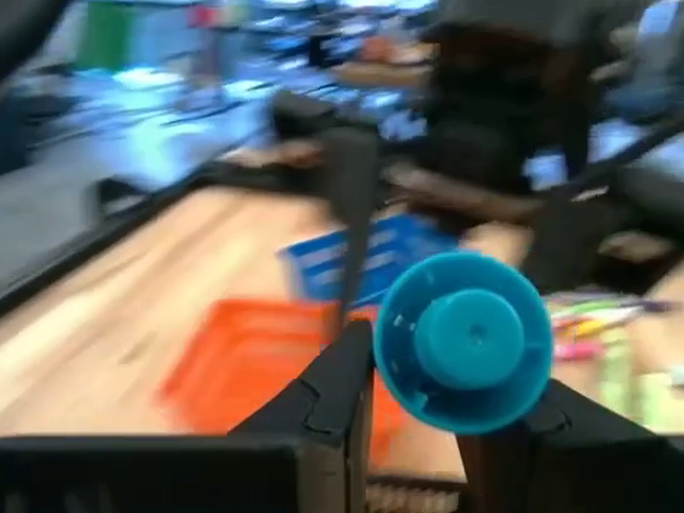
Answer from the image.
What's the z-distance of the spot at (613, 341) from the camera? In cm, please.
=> 39.5 cm.
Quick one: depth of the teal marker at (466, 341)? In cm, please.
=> 5.9 cm.
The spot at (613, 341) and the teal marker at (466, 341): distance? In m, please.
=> 0.408 m.
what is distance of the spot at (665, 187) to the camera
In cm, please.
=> 16.5 cm.
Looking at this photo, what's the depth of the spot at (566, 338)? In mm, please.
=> 418 mm.
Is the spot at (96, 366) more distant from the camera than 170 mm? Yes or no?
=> Yes.
